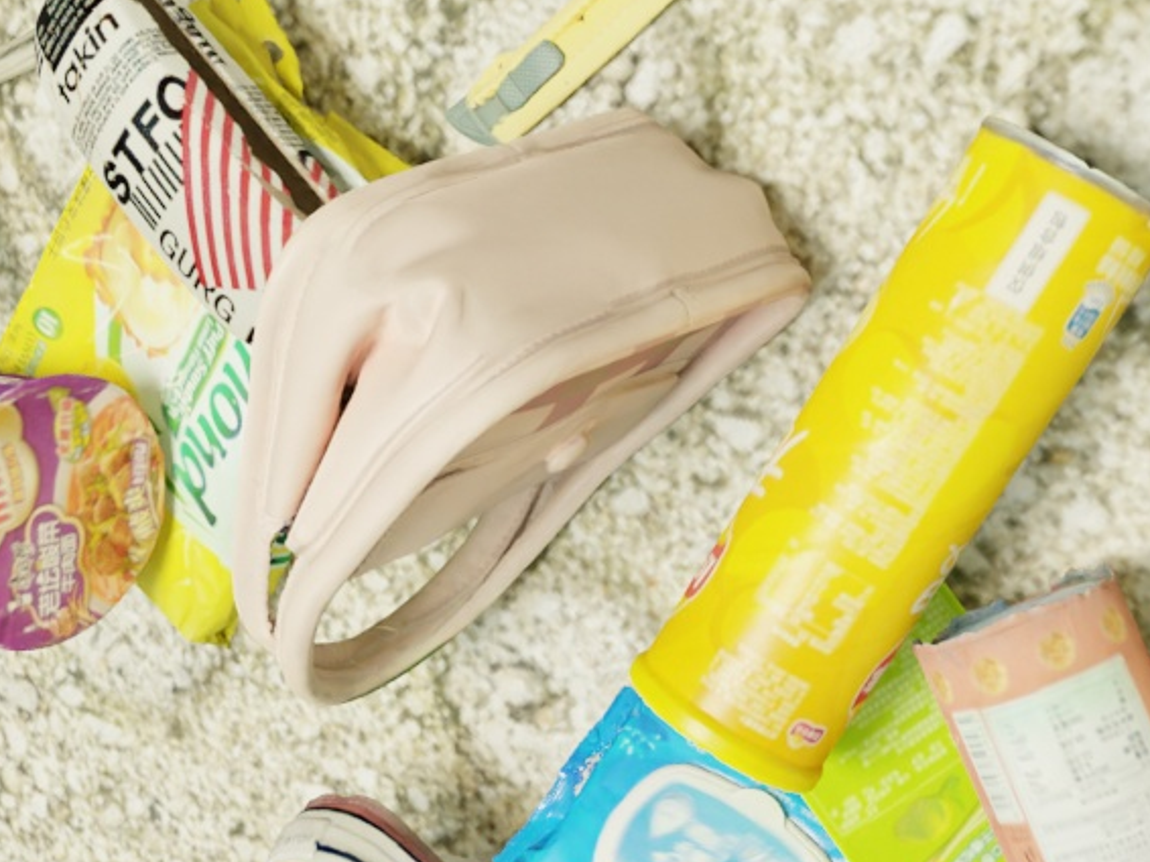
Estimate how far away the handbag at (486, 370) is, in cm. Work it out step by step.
Edges: (261, 644), (749, 178)
Actual size ~ 23.8 cm
Size in the image = sqrt((749 - 261)**2 + (644 - 178)**2) = 675 px
Focal length ~ 1860 px
Distance from the camera = focal length * actual size / size in the image = 1860 * 23.8 / 675 = 65.6 cm
